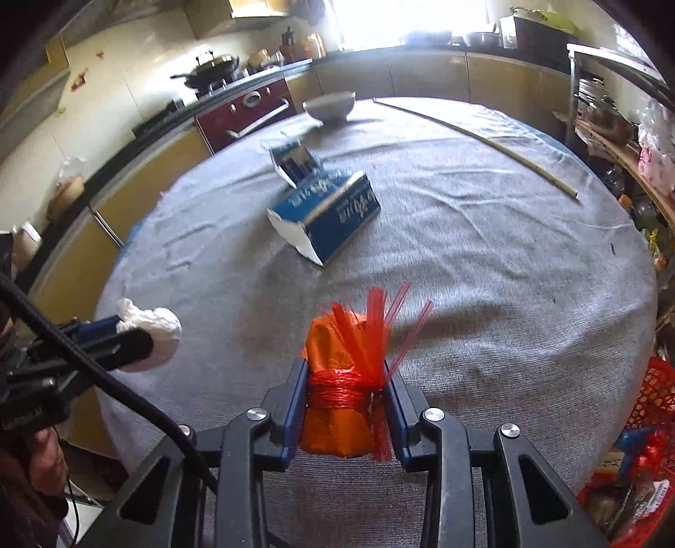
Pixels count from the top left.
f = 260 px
the depth at the spot at column 291, row 299?
1) 0.108 m
2) 0.203 m
3) 0.380 m
4) 0.713 m
2
the depth at the spot at column 279, row 248?
1) 0.031 m
2) 0.244 m
3) 0.122 m
4) 0.061 m
2
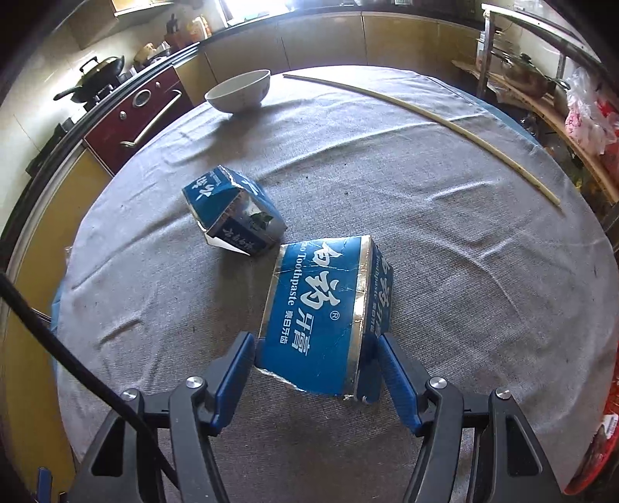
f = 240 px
the depth at the spot at column 469, row 227?
1) 0.168 m
2) 0.355 m
3) 0.244 m
1
the depth at the spot at column 119, row 274?
1) 0.218 m
2) 0.351 m
3) 0.084 m
4) 0.135 m
1
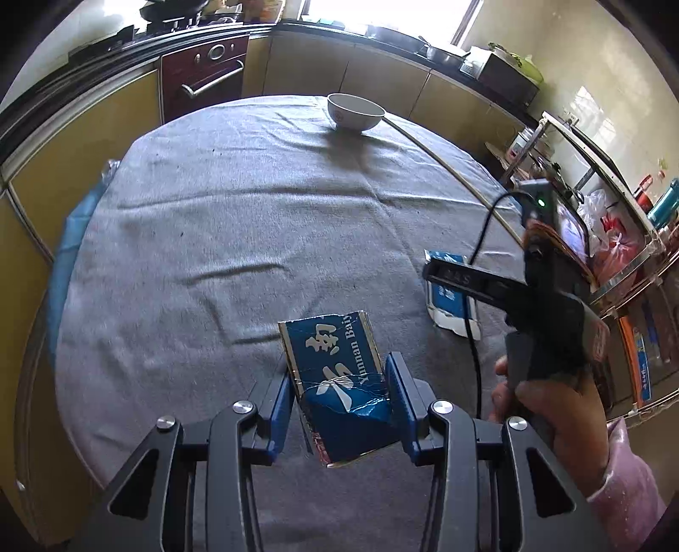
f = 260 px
the depth at the spot at column 287, row 204?
1) 0.171 m
2) 0.490 m
3) 0.830 m
4) 0.290 m
4
the depth at the spot at column 265, row 247?
1) 0.251 m
2) 0.130 m
1
